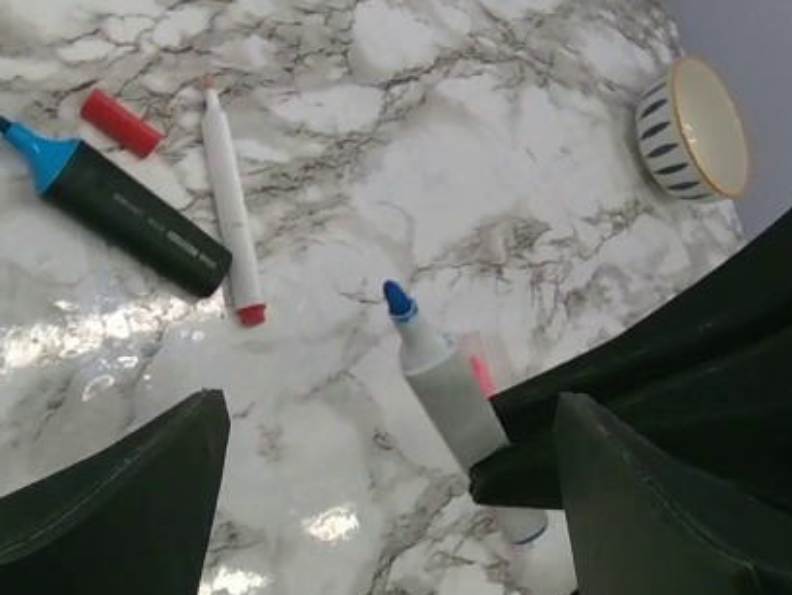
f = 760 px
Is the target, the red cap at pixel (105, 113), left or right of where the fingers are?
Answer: Left.
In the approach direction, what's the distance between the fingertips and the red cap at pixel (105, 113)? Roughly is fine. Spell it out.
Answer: Seven inches.
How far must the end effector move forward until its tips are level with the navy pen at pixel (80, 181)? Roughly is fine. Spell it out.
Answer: Five inches.
